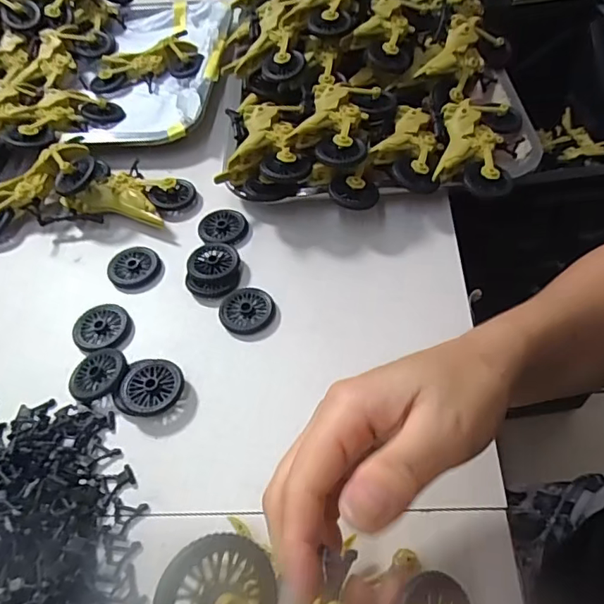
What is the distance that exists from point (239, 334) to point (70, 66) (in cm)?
39.2

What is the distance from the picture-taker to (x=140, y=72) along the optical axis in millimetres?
552

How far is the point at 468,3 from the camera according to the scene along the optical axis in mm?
544

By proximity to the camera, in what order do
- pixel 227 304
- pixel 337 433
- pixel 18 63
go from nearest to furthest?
pixel 337 433, pixel 227 304, pixel 18 63

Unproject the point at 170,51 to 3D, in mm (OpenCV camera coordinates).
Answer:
(-137, -263, 557)

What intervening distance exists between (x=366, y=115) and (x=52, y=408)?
30.8 cm

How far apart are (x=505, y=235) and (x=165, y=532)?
0.535 metres

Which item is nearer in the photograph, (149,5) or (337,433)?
(337,433)

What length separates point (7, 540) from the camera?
0.275 meters

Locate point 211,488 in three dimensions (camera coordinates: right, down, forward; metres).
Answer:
(-0.051, 0.106, 0.300)

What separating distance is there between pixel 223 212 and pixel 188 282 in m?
0.075

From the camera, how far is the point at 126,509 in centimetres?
29.7

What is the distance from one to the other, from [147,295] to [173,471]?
0.135 metres

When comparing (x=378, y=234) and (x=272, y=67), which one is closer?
(x=378, y=234)

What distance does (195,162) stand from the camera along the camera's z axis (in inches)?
19.11

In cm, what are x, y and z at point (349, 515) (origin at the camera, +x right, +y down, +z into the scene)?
(1.4, 6.3, 15.4)

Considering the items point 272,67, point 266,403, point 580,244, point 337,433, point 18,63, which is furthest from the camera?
point 580,244

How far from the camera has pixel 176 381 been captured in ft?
1.085

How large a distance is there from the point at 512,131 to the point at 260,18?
0.257m

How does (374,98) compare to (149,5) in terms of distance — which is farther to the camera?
(149,5)

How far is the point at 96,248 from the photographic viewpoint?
426 mm

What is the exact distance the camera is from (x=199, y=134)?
1.602ft

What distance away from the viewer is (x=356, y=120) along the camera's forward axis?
407 mm
